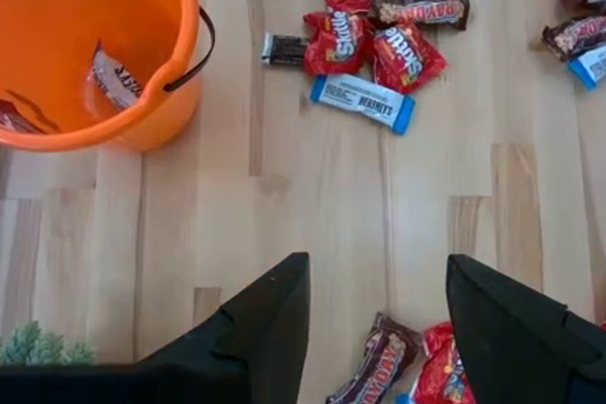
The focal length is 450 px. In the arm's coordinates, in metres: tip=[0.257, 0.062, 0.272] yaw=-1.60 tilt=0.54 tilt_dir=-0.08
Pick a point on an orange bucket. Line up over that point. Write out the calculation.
Orange bucket: at (15, 8)
Going straight down, the gripper lands at: (343, 278)
Error right in the image ≈ -0.237 m
Error up in the image ≈ 0.188 m
Image right, in the arm's axes = (cos(yaw), sin(yaw)) = (cos(-1.60), sin(-1.60)) = (-0.029, -1.000)
Image up, in the arm's axes = (-sin(yaw), cos(yaw)) = (1.000, -0.029)
Move = error right * image right + error up * image up = -0.237 * (-0.029, -1.000) + 0.188 * (1.000, -0.029) = (0.195, 0.232) m
New position = tip + move = (0.257, 0.062) + (0.195, 0.232) = (0.452, 0.294) m
Length of the move = sqrt(0.195^2 + 0.232^2) = 0.303 m
Lined up already (within 0.02 m)? 0.303 >= 0.02, so no
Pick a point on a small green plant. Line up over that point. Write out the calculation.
Small green plant: at (35, 346)
Going straight down, the gripper lands at: (343, 278)
Error right in the image ≈ -0.206 m
Error up in the image ≈ -0.045 m
Image right, in the arm's axes = (cos(yaw), sin(yaw)) = (cos(-1.60), sin(-1.60)) = (-0.029, -1.000)
Image up, in the arm's axes = (-sin(yaw), cos(yaw)) = (1.000, -0.029)
Move = error right * image right + error up * image up = -0.206 * (-0.029, -1.000) + (-0.045) * (1.000, -0.029) = (-0.039, 0.207) m
New position = tip + move = (0.257, 0.062) + (-0.039, 0.207) = (0.218, 0.269) m
Length of the move = sqrt((-0.039)^2 + 0.207^2) = 0.211 m
Lined up already (within 0.02 m)? 0.211 >= 0.02, so no
